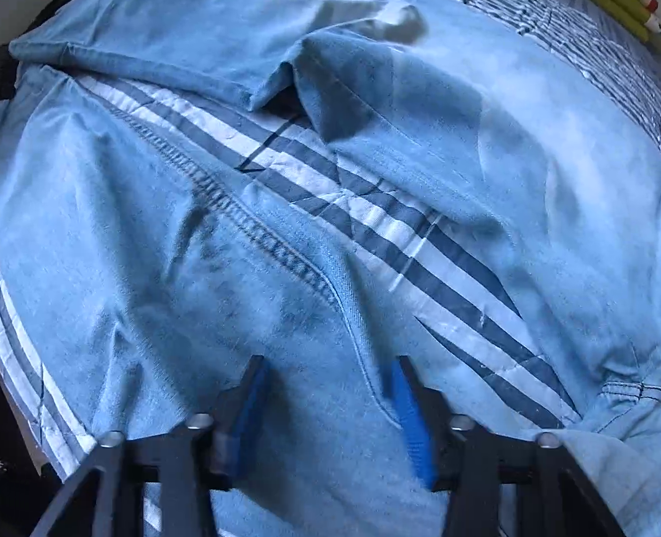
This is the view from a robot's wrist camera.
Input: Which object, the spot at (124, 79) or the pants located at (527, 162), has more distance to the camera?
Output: the spot at (124, 79)
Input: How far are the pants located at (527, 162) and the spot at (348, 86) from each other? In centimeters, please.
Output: around 11.2 centimeters
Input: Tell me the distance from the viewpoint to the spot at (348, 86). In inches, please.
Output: around 6.2 inches
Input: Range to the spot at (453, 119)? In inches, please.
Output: around 6.0 inches
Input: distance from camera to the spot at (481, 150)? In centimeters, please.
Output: around 15.1 centimeters
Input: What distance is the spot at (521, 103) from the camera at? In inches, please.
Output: around 6.4 inches
